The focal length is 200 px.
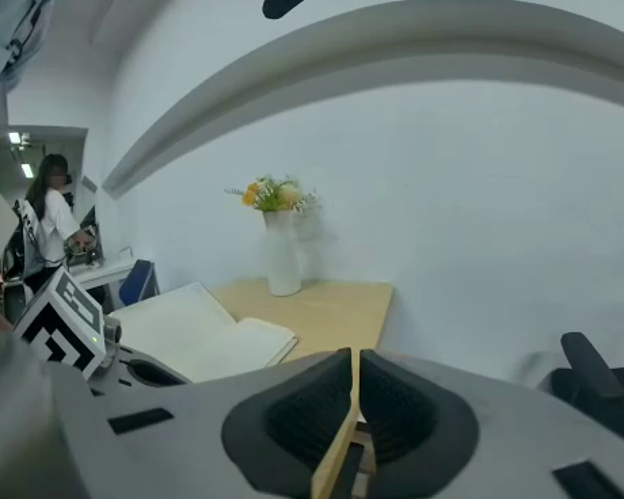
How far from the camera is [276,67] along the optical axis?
0.584 metres

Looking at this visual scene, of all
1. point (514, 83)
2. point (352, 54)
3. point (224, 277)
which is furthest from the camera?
point (224, 277)

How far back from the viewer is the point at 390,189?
52.4cm

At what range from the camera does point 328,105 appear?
0.569 m

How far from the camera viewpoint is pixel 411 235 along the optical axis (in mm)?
514

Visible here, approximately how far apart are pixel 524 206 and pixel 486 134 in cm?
21.7

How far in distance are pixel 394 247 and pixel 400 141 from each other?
0.301 meters

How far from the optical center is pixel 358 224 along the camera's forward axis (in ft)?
1.925

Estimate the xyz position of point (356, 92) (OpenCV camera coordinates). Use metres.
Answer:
(0.114, -0.478, 0.520)

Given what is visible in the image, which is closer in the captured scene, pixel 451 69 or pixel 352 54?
pixel 451 69

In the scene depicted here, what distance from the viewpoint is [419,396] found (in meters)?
0.057

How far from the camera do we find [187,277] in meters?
1.127

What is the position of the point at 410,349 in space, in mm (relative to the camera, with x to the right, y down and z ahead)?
(301, 324, 564)

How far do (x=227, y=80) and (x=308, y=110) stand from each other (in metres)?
0.363

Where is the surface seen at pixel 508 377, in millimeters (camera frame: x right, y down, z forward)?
(600, 428, 403)

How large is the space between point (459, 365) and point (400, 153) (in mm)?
675

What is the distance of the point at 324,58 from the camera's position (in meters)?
0.538

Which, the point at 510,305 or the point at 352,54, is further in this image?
the point at 352,54

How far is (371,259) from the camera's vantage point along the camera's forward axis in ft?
1.921

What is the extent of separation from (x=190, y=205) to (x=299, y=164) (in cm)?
67.8

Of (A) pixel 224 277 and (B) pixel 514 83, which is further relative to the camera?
(A) pixel 224 277

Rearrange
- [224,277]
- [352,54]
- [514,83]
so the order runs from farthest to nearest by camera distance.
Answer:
[224,277] > [352,54] > [514,83]

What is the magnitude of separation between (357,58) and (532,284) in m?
0.862
